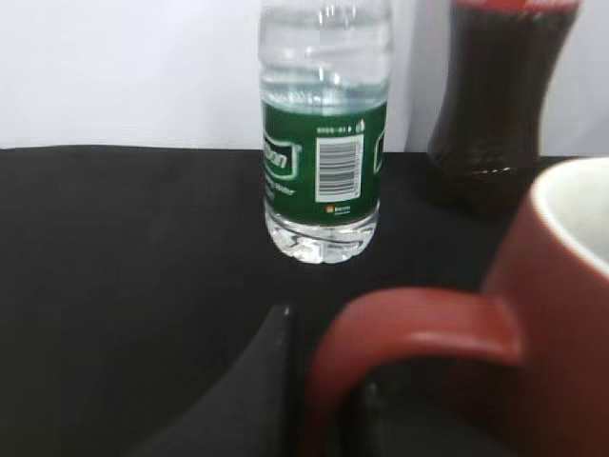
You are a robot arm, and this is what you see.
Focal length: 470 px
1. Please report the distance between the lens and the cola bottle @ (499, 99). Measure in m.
about 0.236 meters
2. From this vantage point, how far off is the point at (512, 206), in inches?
about 10.3 inches
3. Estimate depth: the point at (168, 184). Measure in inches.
about 11.6 inches
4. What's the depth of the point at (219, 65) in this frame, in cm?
about 31.9 centimeters
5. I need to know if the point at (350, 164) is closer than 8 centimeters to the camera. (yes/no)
no
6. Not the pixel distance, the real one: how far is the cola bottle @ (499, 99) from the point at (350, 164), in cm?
about 9.2 centimeters
